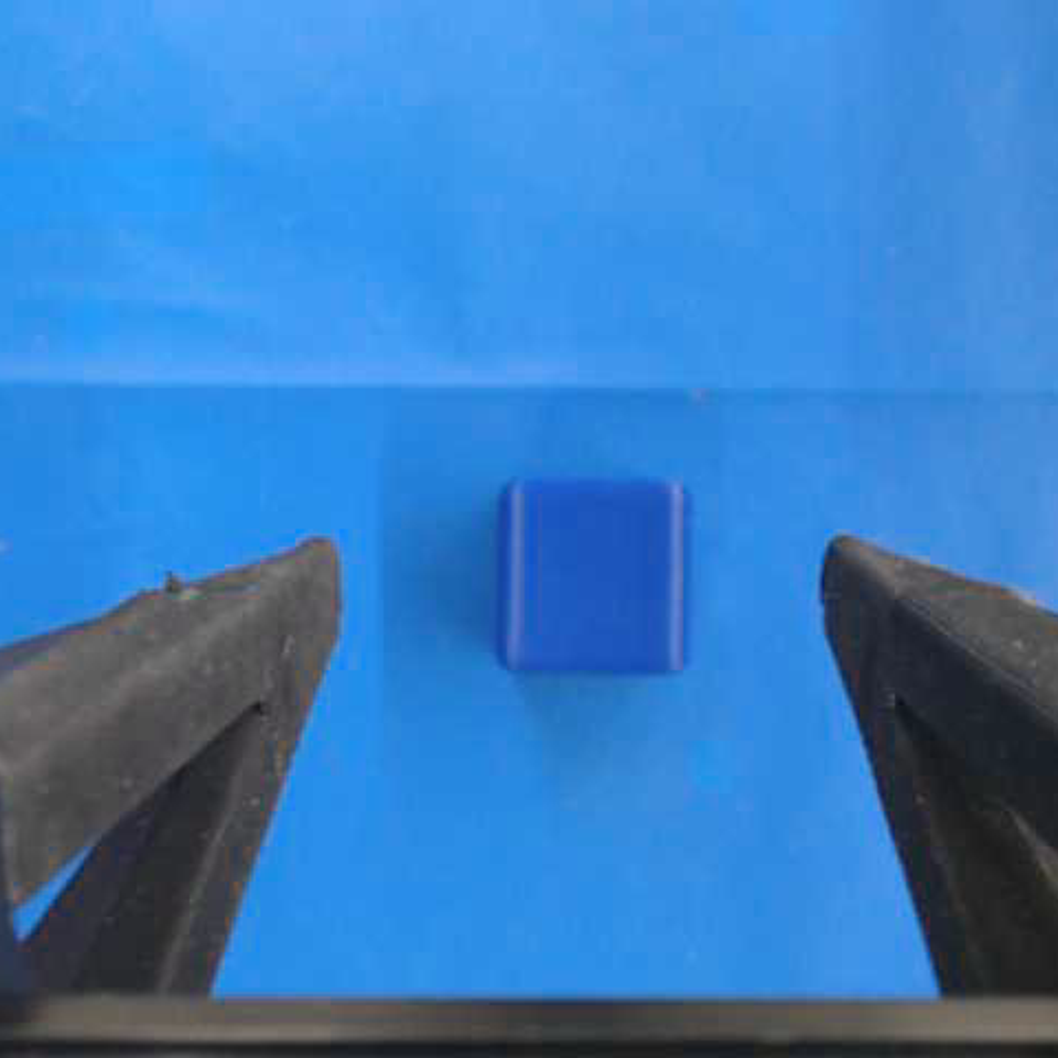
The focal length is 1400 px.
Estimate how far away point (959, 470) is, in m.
0.34
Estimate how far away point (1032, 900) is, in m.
0.13
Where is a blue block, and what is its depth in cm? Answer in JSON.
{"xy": [591, 576], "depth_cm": 29.7}
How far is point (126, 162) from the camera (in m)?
0.34
